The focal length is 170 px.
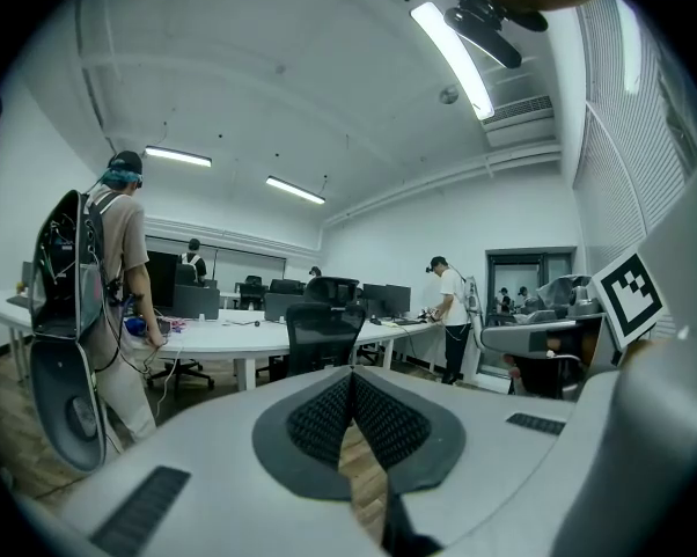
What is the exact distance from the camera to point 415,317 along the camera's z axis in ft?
8.760

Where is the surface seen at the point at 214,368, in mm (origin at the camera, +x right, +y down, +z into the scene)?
(-1652, 1109, 1710)

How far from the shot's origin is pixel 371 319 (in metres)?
2.010

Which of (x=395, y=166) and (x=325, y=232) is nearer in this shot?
(x=395, y=166)

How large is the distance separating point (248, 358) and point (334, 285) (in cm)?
61.8

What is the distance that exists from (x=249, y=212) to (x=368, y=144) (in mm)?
3026

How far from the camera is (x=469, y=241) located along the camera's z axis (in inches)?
86.71

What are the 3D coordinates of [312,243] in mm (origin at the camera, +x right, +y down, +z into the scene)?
(-1014, -968, 4763)

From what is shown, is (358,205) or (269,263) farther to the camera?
(269,263)

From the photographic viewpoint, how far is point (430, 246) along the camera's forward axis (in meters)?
2.669

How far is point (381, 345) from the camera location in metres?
3.161

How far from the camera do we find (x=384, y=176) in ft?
10.655

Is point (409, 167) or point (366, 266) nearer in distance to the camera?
point (409, 167)

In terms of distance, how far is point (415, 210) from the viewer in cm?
294.8

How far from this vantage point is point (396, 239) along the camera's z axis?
319.5 cm

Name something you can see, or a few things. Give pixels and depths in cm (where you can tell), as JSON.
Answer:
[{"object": "black office chair", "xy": [322, 329], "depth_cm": 97.9}, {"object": "long white table", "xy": [241, 335], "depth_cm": 97.4}, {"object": "backpack", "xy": [102, 285]}]

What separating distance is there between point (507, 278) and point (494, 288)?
24.1 centimetres

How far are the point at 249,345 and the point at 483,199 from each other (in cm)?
316.5
